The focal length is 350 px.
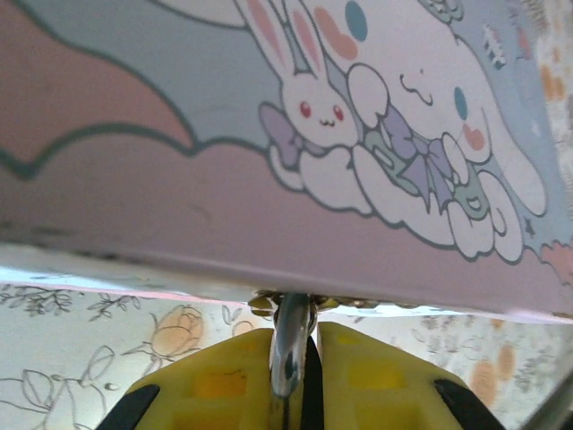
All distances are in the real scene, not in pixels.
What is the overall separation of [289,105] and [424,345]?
0.203 metres

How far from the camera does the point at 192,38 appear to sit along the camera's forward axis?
1.65 inches

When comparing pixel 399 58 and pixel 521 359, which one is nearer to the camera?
pixel 399 58

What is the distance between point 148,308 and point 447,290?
0.096 meters

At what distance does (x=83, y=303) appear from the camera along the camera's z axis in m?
0.106

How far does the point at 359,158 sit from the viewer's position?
0.055 meters

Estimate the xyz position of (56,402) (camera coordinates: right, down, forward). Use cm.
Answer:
(-6.8, 5.4, 10.0)

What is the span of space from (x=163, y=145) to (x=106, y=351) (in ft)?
0.322

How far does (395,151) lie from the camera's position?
2.42 inches

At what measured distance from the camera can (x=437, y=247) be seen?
62 mm

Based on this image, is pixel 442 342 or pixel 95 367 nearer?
pixel 95 367

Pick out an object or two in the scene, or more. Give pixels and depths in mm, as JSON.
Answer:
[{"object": "silvery metal bar", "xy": [291, 354], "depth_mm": 64}]

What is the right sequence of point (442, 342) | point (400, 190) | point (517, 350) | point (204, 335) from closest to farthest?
point (400, 190), point (204, 335), point (442, 342), point (517, 350)

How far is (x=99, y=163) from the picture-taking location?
0.033 metres

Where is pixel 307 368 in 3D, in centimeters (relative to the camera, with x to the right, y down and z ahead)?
(0.3, 3.0, 6.7)

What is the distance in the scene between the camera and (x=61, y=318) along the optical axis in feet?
0.336

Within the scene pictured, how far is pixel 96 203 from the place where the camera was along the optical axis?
0.106ft
